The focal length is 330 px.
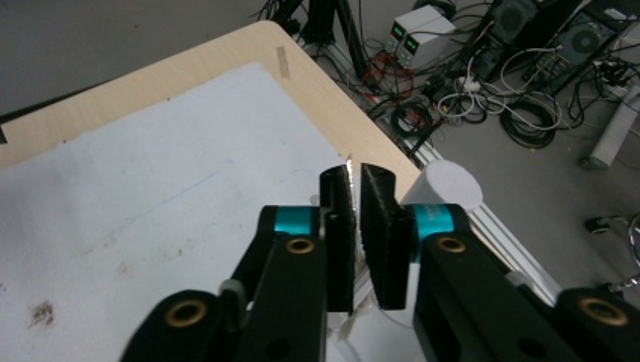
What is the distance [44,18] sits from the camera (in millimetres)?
1367

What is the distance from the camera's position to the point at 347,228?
0.270 feet

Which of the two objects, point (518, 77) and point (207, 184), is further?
point (518, 77)

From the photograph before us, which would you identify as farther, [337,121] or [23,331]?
[337,121]

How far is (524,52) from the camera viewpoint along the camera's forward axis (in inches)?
51.43

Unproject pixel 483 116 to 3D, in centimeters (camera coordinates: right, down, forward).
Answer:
(67.2, -26.1, 133.7)

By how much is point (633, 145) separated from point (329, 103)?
5.042 ft

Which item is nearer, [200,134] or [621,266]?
[200,134]

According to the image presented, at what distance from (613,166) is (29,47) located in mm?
2350

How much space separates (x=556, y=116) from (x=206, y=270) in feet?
4.955

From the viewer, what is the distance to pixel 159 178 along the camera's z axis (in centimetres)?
37.6

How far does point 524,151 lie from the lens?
1.277 m

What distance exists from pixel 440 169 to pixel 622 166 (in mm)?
1654

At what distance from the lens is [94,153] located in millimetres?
385

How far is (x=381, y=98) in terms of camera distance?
1312 mm

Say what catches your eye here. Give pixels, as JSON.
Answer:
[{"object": "thin silvery strip", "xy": [349, 163]}]

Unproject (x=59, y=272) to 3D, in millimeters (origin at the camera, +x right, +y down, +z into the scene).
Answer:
(-256, 91, 321)

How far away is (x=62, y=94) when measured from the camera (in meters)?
1.204
